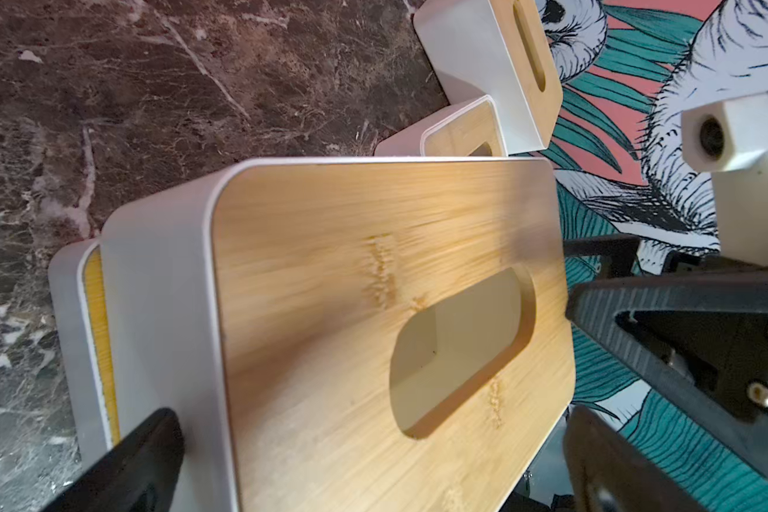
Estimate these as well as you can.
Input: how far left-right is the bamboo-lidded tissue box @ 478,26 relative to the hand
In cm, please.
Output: Taken left-right from the claw, the bamboo-lidded tissue box @ 478,26 is located 11.9 centimetres to the right.
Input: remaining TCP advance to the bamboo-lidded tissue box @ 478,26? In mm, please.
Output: Depth-wise, along the approach, the bamboo-lidded tissue box @ 478,26 lies in front of the fingers by 400 millimetres.
